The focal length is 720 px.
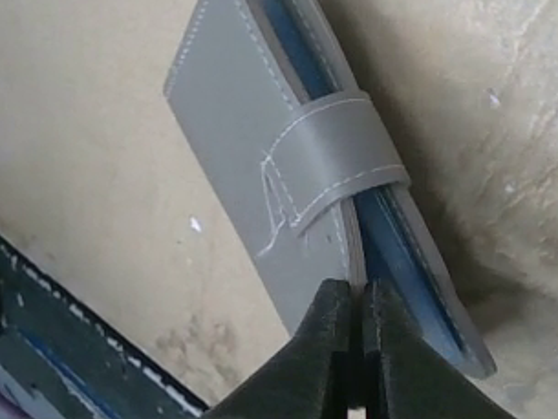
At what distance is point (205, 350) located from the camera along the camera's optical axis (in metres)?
0.30

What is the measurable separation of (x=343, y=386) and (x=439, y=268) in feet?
0.22

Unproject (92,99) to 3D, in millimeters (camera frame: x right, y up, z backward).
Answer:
(-72, 43, -292)

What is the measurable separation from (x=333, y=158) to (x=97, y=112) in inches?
6.64

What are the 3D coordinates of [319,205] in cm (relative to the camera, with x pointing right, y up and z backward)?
(0.9, 0.1, -15.1)

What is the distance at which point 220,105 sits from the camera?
0.598 ft

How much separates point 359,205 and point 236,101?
0.138 feet

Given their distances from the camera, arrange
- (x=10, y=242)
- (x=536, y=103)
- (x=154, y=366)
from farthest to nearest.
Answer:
(x=10, y=242), (x=154, y=366), (x=536, y=103)

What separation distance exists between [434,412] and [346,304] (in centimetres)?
4.8

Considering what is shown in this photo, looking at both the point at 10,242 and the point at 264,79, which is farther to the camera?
the point at 10,242

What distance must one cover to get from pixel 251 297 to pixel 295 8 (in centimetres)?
12.2

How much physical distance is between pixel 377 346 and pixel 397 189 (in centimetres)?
5.4

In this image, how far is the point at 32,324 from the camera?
472 mm

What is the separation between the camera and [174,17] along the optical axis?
22.7cm

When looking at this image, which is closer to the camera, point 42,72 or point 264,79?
point 264,79

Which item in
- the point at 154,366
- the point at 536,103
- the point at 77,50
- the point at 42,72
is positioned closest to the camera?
the point at 536,103

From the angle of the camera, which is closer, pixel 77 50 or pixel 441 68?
pixel 441 68

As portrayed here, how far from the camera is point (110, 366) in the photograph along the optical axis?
1.281 ft

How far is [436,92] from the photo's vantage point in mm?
159

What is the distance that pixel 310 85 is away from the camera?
16.1 centimetres

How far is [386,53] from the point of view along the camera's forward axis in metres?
0.17

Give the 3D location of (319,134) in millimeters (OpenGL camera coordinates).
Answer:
(9, 16, -150)

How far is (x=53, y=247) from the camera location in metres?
0.40
